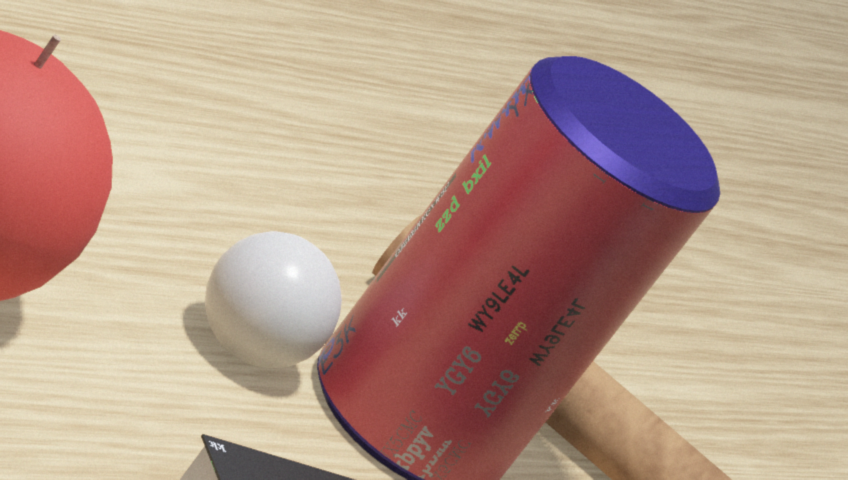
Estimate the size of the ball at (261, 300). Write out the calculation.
Actual size ≈ 3.9 cm
Opposite edges: (205, 300), (341, 300)
Apparent size = 341 - 205 = 136 px
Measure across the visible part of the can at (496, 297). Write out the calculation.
Actual size ≈ 13.4 cm
Opposite edges: (372, 456), (655, 95)
Apparent size = √((655 - 372)² + (456 - 95)²) = 459 px
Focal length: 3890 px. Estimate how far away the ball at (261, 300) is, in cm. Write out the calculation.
Depth = focal length × actual size / apparent size = 3890 × 3.9 / 136 = 111.6 cm
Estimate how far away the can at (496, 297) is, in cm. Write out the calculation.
Depth = focal length × actual size / apparent size = 3890 × 13.4 / 459 = 113.6 cm
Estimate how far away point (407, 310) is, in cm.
112.6
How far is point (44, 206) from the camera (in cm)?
103.2
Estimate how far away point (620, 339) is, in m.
1.306
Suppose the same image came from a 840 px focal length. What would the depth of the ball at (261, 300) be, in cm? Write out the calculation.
Depth = focal length × actual size / apparent size = 840 × 3.9 / 136 = 24.1 cm
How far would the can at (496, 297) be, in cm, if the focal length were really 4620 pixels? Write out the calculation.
Depth = focal length × actual size / apparent size = 4620 × 13.4 / 459 = 134.9 cm
